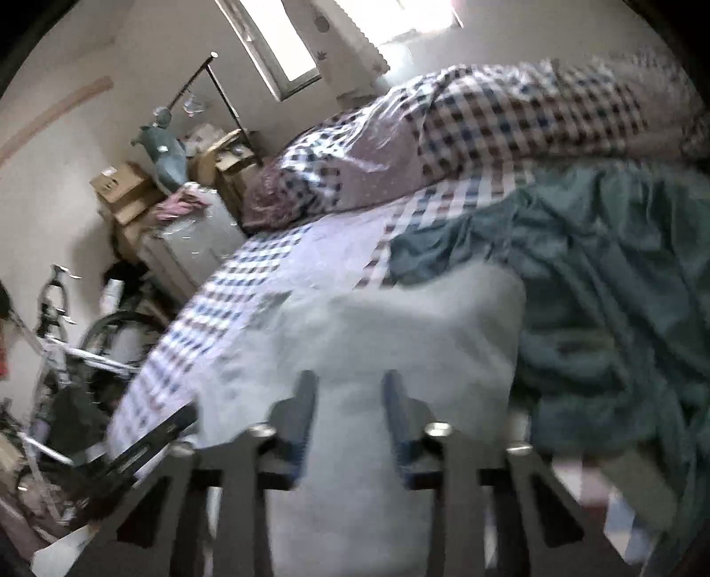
The distance separating the surface at <141, 310> and the surface at <438, 182> is roughly 60.1 inches.
The estimated distance from the surface at <549, 350> to the surface at <146, 418> is 23.6 inches.
The vector from the surface at <133, 284> to the surface at <418, 274> has a length of 64.2 inches.
Between the surface at <529, 113> and the surface at <133, 284>, the one that comes first in depth is the surface at <529, 113>.
